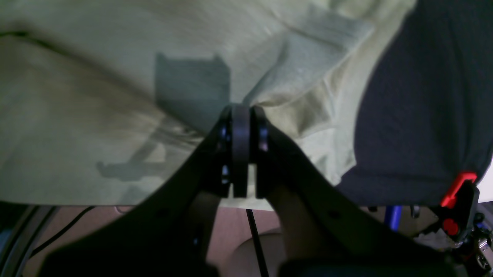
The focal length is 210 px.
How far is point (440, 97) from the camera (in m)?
0.209
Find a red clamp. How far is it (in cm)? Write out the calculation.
Location: (458, 184)
Edges: (442, 206), (471, 171)
Span in the image = sqrt((471 - 442)**2 + (206 - 171)**2) = 45 px
True span ~ 6.1 cm
Depth = focal length * true span / span in the image = 210 * 6.1 / 45 = 28.5 cm
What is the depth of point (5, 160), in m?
0.158
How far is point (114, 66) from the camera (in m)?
0.143
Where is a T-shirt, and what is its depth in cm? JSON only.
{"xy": [96, 77], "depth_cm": 14.3}
